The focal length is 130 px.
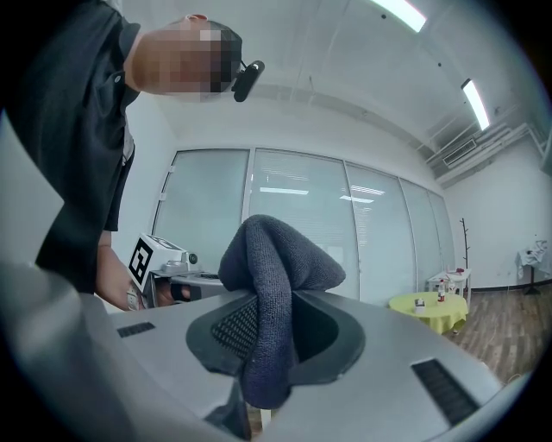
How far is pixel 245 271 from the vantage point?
9.4cm

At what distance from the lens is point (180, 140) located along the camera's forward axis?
48.09 inches

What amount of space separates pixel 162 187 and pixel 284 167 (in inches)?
50.98

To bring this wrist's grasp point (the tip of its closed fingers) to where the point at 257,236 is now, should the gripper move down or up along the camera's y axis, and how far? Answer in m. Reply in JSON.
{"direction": "up", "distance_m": 0.042}

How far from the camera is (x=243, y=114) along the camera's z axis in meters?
1.431

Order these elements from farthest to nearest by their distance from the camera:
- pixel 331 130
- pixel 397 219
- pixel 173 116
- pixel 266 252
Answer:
1. pixel 331 130
2. pixel 397 219
3. pixel 173 116
4. pixel 266 252

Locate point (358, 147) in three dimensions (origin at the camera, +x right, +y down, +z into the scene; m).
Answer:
(1.159, -1.057, 1.539)

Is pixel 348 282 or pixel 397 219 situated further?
pixel 397 219

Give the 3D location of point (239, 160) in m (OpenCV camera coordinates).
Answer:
(-0.390, -0.634, 1.252)

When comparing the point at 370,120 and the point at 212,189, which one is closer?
the point at 212,189

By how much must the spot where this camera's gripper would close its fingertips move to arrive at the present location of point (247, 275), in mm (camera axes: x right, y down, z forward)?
(-16, -12, -13)

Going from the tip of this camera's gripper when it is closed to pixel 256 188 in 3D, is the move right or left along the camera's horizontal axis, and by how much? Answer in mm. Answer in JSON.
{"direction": "left", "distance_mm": 186}

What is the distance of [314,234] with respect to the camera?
1156 mm

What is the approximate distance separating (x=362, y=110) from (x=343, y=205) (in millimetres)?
1874

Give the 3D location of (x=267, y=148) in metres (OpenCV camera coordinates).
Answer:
(-0.101, -0.800, 1.314)

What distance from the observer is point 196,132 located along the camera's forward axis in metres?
1.275

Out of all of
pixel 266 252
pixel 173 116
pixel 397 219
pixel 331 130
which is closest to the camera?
pixel 266 252

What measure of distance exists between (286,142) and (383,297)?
6.704ft

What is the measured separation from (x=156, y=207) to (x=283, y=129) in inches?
66.12

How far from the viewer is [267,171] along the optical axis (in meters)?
1.266

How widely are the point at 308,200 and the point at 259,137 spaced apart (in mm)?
926

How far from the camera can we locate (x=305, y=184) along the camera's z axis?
1278 mm

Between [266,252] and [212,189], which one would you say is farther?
[212,189]

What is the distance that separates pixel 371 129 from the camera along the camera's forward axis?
1.739 m

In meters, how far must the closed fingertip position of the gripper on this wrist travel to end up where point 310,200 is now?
1.204

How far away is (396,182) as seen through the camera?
4.897 feet

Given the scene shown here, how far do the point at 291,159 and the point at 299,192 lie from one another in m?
0.407
